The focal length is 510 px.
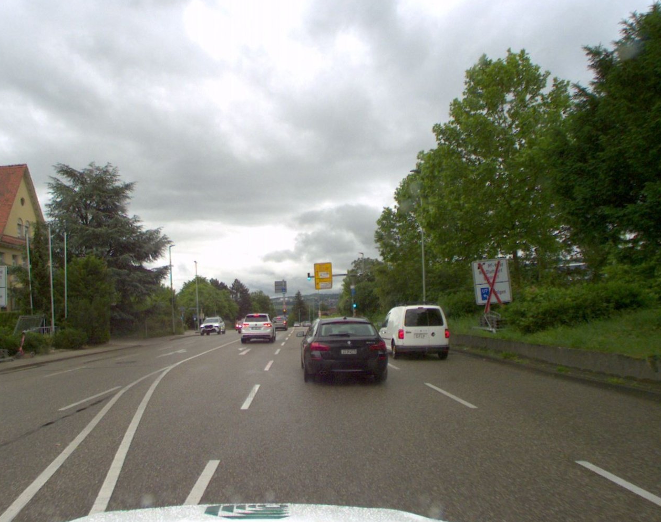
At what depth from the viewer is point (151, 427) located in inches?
262

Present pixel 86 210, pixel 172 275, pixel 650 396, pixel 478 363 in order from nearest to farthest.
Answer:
pixel 650 396, pixel 478 363, pixel 86 210, pixel 172 275

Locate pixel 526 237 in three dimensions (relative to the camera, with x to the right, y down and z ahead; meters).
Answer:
(6.92, -0.75, 20.63)

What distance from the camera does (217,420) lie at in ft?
23.5

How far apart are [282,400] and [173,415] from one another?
2.22 metres

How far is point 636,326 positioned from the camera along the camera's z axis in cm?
1419

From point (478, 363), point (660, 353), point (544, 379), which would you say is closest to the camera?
point (660, 353)

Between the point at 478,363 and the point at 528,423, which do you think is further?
the point at 478,363

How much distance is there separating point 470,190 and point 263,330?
484 inches

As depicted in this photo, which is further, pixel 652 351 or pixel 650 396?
pixel 652 351

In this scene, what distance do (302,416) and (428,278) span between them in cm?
2322

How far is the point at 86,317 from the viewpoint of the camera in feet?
94.5

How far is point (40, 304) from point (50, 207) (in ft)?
51.4

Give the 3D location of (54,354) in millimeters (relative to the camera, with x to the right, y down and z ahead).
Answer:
(-13878, 4570, 23256)

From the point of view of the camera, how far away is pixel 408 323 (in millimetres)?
16810

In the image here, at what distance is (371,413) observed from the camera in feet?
25.4

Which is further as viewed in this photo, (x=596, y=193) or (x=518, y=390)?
(x=596, y=193)

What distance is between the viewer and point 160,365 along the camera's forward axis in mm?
15716

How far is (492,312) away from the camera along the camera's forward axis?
2241cm

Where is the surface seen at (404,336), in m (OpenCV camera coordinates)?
(2.19, 2.40, 16.68)

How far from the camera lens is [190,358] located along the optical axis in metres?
17.8

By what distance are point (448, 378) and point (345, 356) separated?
3.08 meters

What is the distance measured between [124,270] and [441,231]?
91.6 ft
